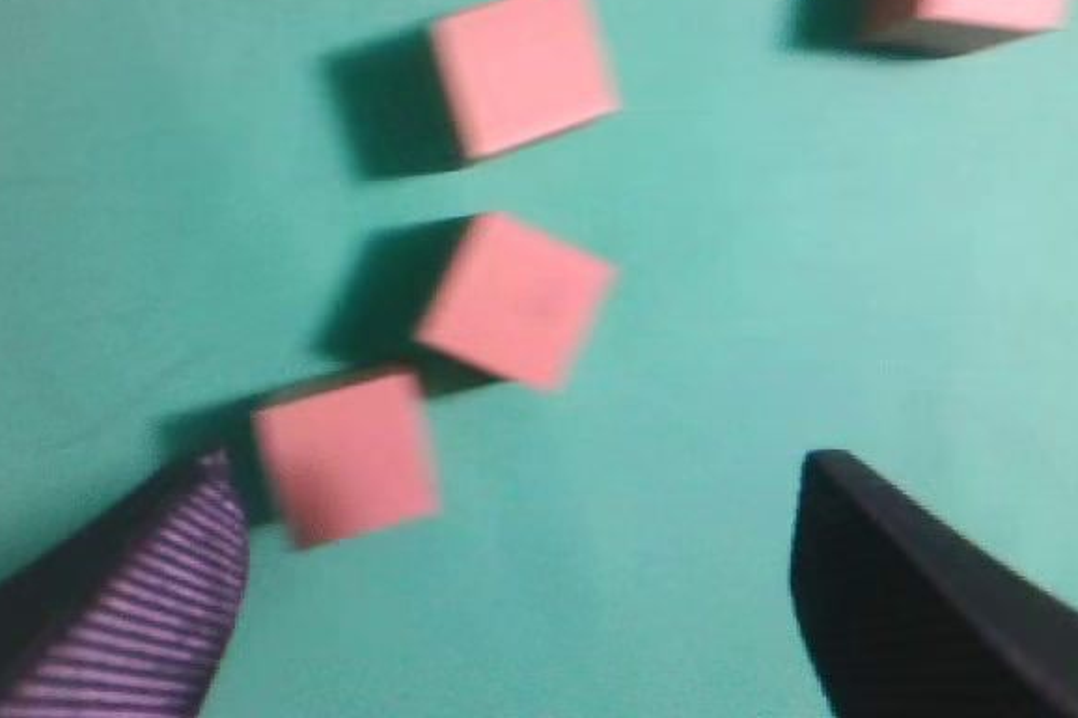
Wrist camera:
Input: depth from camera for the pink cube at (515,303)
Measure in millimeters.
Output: 197 mm
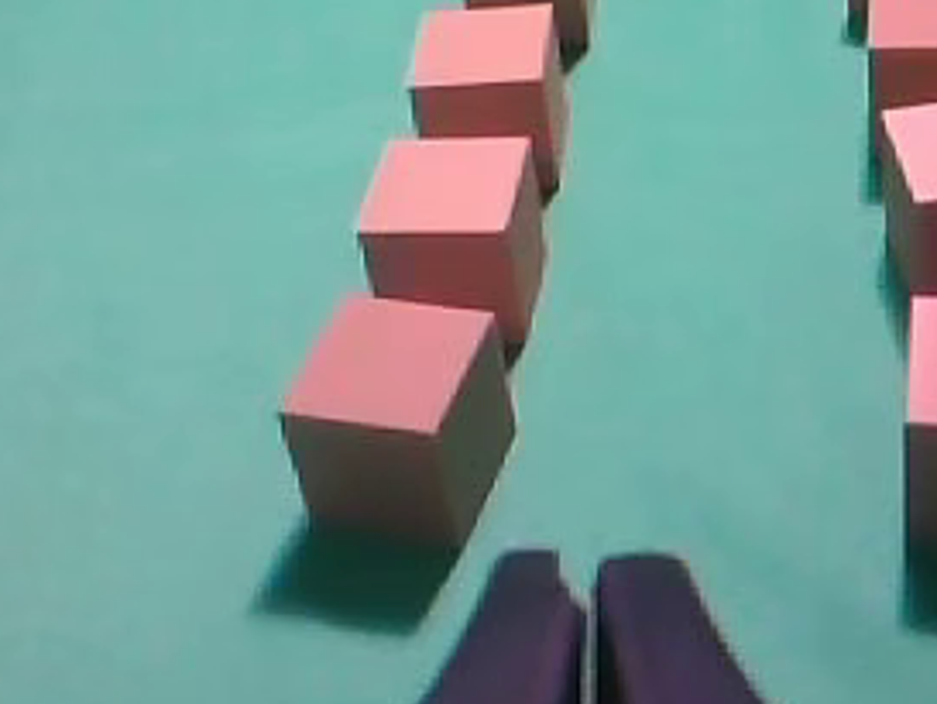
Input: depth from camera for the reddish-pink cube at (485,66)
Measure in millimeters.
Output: 366 mm
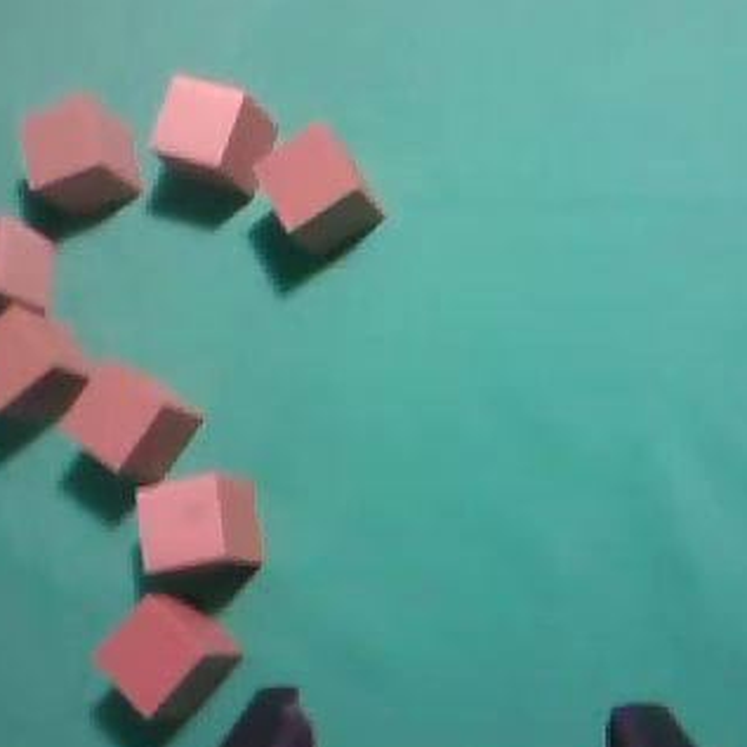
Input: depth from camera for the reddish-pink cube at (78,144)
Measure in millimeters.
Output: 428 mm
